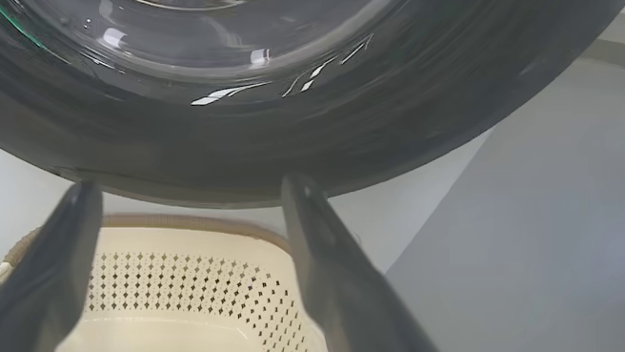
So how far away from us is the spot at (168,312) in this picture? (in mm) A rough figure will do. Leave out the unit.
522

How far apart are the spot at (432,30) and the spot at (168,312) in real space, point to point? (in mm) A rough figure will do. Leave out the unit.
397

dist the spot at (90,50) to the spot at (174,308)? (in mm) A rough figure will do. Leave out the unit.
320

Distance of the spot at (174,308) from the lens? (in mm) A rough figure will do. Leave out the unit.
522

Am I right that the spot at (547,270) is closer to the camera than the spot at (432,30), or not?
no

What depth would a depth sensor at the camera report for the spot at (303,134)? (in mm) A rough figure will do. Leave out the unit.
359

Is it the spot at (511,154) or the spot at (90,50) that's farther from the camera?
spot at (511,154)

Taking depth into account, what's the distance between the spot at (511,154) and the spot at (303,134)? (in mm) A rough figure will do. Leave out the unit.
743

